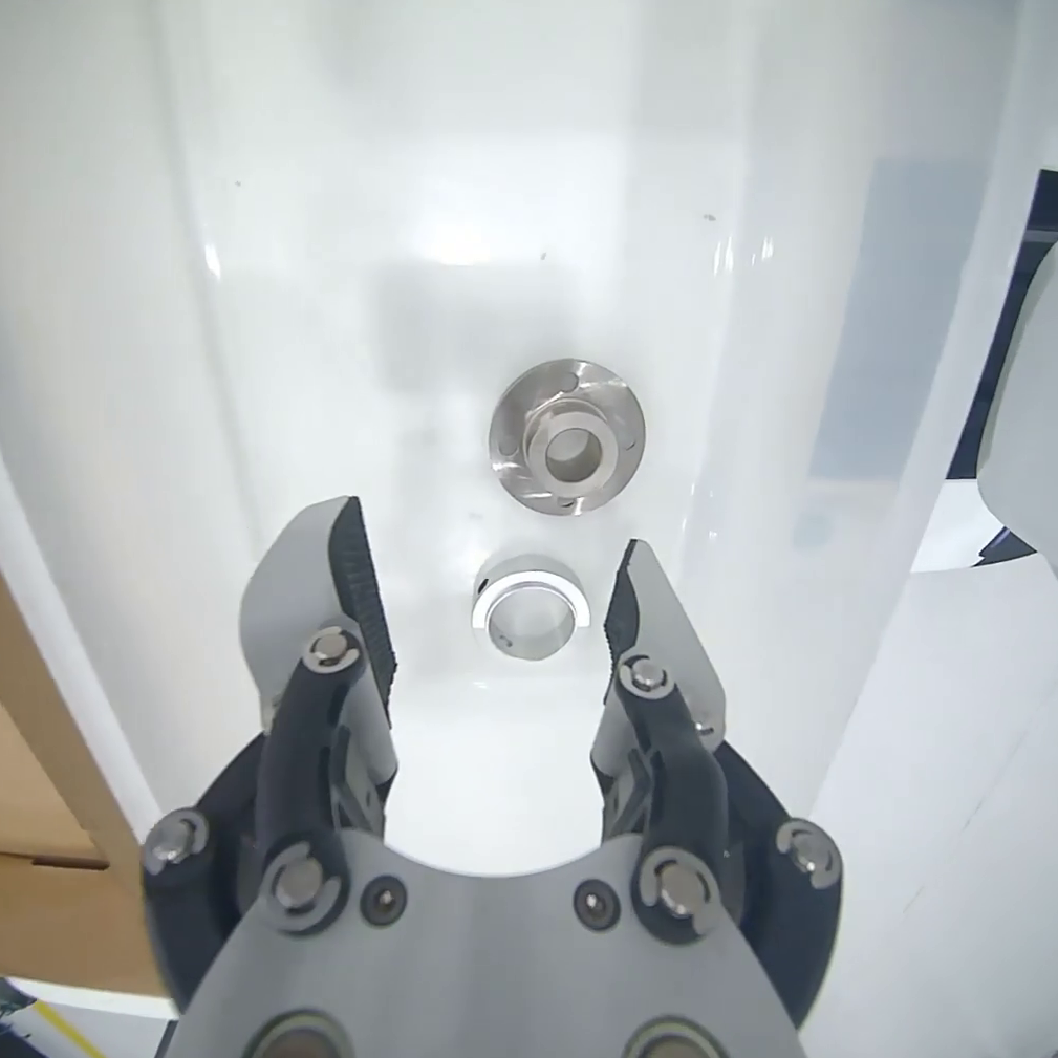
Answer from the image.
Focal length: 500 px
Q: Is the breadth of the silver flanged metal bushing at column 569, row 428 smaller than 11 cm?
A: Yes.
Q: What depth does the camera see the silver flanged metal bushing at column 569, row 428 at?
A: 16 cm.
